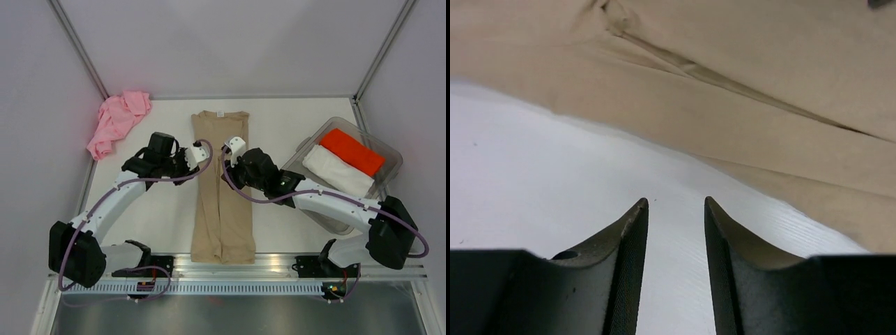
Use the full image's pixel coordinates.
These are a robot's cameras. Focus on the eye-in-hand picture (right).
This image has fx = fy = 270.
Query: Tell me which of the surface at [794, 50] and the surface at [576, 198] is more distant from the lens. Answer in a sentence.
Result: That would be the surface at [576, 198].
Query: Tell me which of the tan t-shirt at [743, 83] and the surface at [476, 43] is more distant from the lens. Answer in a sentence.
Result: That would be the surface at [476, 43].
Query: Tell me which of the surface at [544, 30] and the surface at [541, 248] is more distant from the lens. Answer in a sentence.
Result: That would be the surface at [541, 248].
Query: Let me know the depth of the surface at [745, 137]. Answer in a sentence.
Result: The surface at [745, 137] sits about 255mm away.
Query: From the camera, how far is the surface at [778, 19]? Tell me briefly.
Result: Around 242mm.
